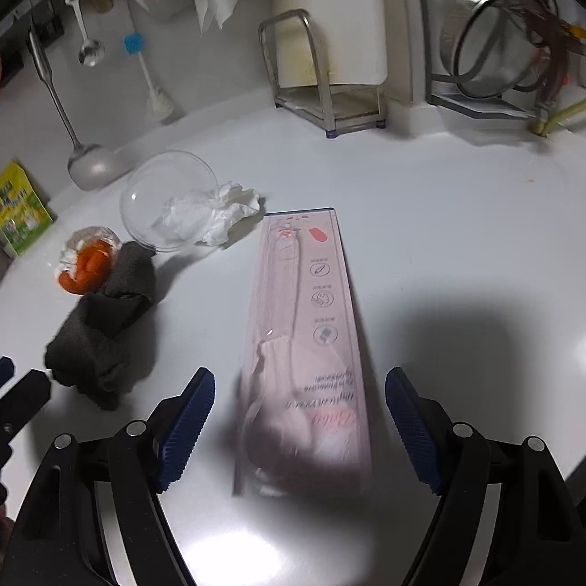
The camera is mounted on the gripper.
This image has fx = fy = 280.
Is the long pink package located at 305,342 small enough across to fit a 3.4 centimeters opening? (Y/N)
N.
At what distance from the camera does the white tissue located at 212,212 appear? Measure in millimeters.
Depth: 188 millimeters.
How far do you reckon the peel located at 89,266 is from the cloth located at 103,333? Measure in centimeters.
About 6.0 centimeters, straight-line.
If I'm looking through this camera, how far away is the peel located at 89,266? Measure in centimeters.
Around 15.3 centimeters.
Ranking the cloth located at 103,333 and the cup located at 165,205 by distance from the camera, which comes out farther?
That's the cup.
